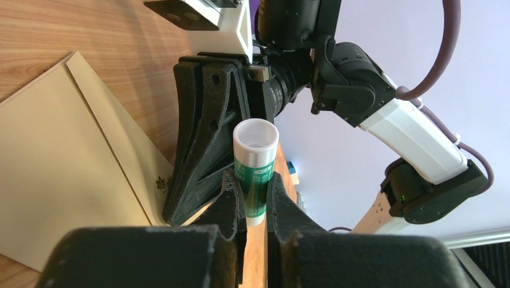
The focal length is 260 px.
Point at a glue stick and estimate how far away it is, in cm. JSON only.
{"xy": [255, 132], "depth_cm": 11.4}
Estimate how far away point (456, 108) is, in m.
0.76
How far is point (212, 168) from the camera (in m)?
0.20
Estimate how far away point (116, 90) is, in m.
0.19
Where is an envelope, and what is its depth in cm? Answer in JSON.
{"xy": [83, 164], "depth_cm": 14.8}
